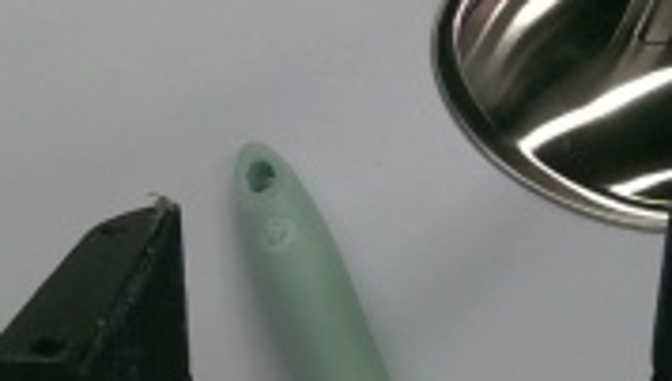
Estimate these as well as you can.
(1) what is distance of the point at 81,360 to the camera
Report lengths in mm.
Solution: Somewhere near 70 millimeters.
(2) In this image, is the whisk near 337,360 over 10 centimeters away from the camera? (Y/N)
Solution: Y
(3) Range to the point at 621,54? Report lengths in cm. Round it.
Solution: Looks like 30 centimeters.
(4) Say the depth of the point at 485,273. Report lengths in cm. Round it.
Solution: About 25 centimeters from the camera.
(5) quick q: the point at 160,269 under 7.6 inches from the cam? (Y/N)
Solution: Y
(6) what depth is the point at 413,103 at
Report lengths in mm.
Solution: 289 millimeters.
